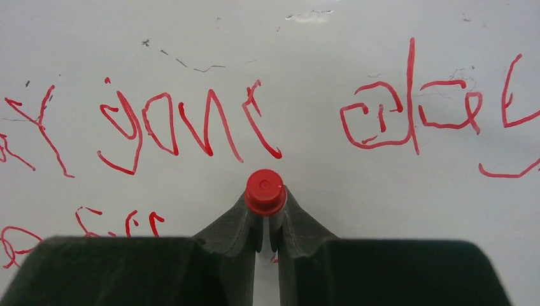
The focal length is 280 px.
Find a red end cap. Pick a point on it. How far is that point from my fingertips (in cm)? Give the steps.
Where the fingertips would meet: pixel (255, 188), depth ≈ 14.9 cm
Red end cap: pixel (265, 194), depth ≈ 10.5 cm
Forward = object depth − fingertip depth = 10.5 − 14.9 = -4.4 cm
Right of the fingertips ≈ 0.6 cm
Down from the fingertips ≈ -0.3 cm
Total distance = √(forward² + right² + down²) = √((-4.4)² + 0.6² + (-0.3)²) = 4.5 cm
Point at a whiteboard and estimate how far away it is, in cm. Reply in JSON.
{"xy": [411, 72], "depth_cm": 12.8}
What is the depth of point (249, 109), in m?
0.144
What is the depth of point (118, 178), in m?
0.168
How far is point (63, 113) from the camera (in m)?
0.155
